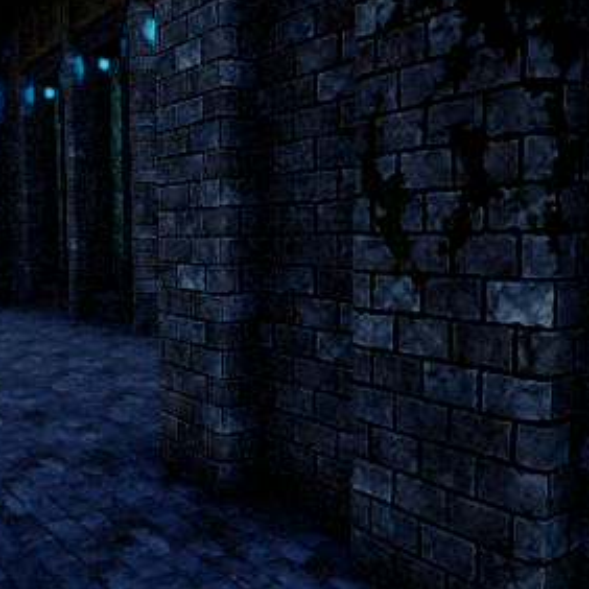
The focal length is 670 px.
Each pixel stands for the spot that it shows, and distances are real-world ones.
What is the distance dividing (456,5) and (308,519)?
9.50 feet

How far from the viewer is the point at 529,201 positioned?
2764 millimetres

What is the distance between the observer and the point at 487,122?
2868 mm

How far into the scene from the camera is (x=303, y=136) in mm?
4065

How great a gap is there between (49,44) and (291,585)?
550 inches

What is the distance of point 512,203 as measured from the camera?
9.23 ft

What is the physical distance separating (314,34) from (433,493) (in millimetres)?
2573

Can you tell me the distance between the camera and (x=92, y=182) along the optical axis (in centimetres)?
1317

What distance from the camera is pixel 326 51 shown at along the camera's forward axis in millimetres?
3889

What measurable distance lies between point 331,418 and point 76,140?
37.2ft

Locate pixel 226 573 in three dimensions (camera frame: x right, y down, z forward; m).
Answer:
(-0.37, 1.43, 3.42)

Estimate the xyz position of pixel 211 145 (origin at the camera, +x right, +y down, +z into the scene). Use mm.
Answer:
(-559, -959, 4268)

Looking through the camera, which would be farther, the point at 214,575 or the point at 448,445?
the point at 214,575

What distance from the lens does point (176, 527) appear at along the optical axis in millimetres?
3912

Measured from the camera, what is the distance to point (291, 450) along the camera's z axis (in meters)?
4.32

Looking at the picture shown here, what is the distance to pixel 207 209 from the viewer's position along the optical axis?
4342 mm

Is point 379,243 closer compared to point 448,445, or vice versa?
point 448,445

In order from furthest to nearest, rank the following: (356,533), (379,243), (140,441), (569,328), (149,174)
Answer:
(149,174) → (140,441) → (356,533) → (379,243) → (569,328)

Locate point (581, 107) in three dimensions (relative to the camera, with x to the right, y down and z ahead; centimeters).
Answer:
(106, -71, 281)

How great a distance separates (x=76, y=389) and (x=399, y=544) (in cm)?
493

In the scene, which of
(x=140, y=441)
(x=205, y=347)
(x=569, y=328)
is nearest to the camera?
(x=569, y=328)

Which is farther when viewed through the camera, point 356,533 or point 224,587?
point 356,533

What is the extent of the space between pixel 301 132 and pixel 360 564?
7.95 feet
